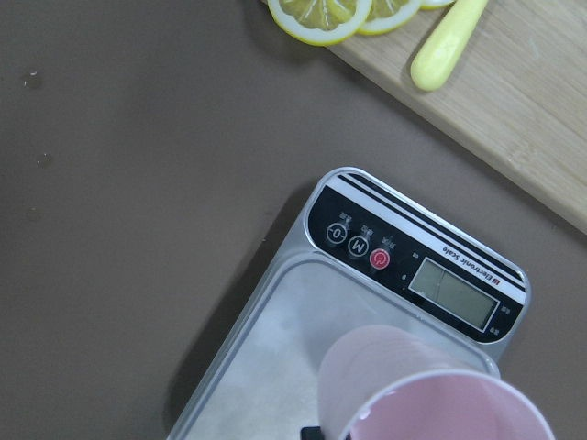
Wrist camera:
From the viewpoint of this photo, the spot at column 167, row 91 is 25 centimeters away.
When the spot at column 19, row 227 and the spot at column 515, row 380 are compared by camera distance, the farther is the spot at column 515, row 380.
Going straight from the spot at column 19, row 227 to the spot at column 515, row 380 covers 32 centimeters.
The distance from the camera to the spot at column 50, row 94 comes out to 24 centimeters.
